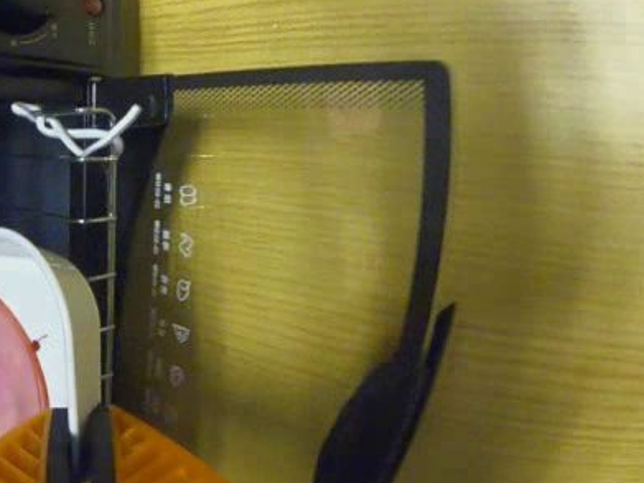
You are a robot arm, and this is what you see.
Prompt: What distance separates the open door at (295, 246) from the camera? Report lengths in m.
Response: around 0.205 m

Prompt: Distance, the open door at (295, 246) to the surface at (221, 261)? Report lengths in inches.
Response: around 1.3 in

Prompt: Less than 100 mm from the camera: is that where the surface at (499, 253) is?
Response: nope

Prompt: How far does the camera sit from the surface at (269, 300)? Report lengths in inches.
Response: around 8.3 in

